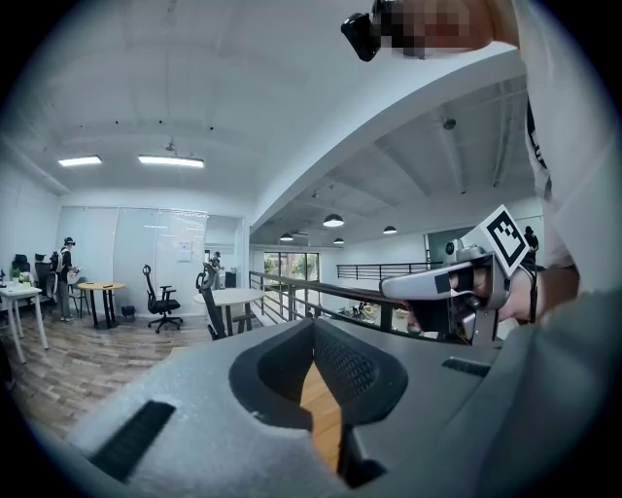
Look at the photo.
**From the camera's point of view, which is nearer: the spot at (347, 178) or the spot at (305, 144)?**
The spot at (305, 144) is in front.

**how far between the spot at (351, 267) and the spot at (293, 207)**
approx 431 cm

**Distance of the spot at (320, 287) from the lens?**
I'd estimate 131 cm.

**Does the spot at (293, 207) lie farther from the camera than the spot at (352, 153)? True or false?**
true

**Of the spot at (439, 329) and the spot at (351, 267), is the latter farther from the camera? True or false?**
true

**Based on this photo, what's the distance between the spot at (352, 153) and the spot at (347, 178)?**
Somewhere around 327 cm.

